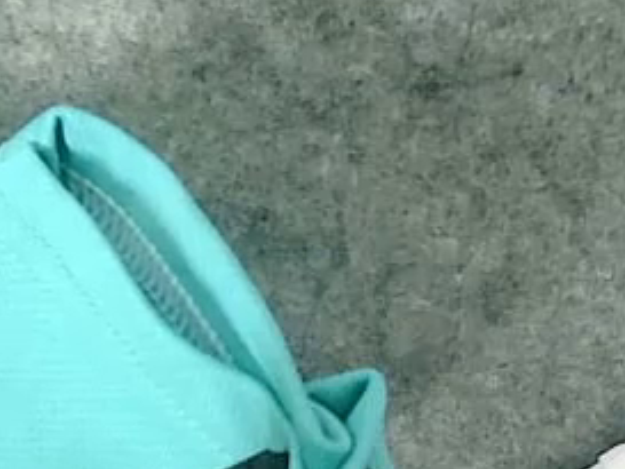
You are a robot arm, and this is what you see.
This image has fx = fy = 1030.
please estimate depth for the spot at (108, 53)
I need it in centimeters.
22.4 cm

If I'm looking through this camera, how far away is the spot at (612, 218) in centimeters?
22.9 cm

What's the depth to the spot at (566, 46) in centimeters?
22.2 cm

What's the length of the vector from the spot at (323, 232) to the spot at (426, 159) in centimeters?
2.8 cm

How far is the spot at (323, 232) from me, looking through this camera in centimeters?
23.0 cm

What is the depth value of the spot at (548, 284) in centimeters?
23.2 cm

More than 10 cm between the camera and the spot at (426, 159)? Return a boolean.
True

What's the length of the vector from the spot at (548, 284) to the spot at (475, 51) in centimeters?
5.5 cm

